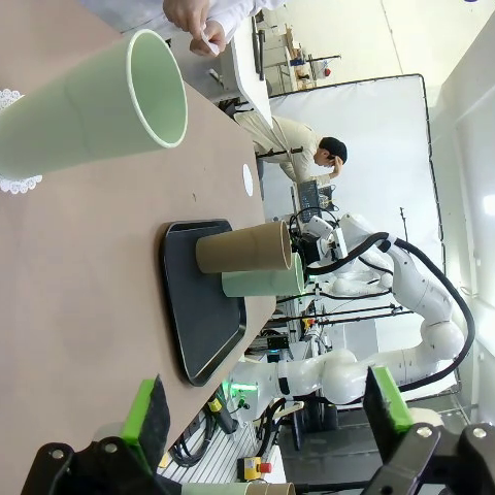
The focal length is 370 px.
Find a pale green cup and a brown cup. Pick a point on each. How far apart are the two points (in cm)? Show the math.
Pale green cup: at (118, 105), depth ≈ 19.8 cm
Brown cup: at (262, 246), depth ≈ 60.2 cm
Gap across the image ≈ 10.8 cm
Depth gap = 60.2 − 19.8 = 40.4 cm
Total distance = √(gap across the image² + depth gap²) = √(10.8² + 40.4²) = 41.8 cm
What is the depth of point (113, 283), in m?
0.41
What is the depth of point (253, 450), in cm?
116.0
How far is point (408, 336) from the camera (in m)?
3.39
